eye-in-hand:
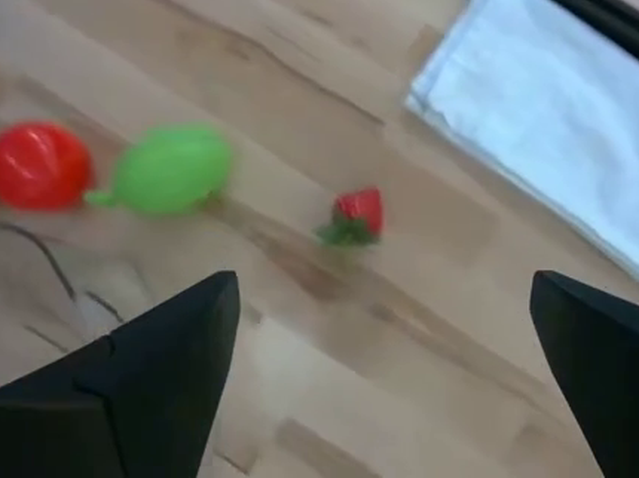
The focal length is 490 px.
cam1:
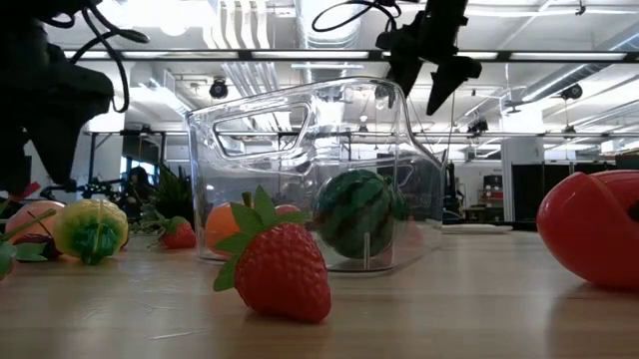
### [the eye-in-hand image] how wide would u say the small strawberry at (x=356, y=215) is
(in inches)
1.2 inches

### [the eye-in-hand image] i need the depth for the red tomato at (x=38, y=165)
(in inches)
10.7 inches

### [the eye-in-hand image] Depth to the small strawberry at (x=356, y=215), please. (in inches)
11.0 inches

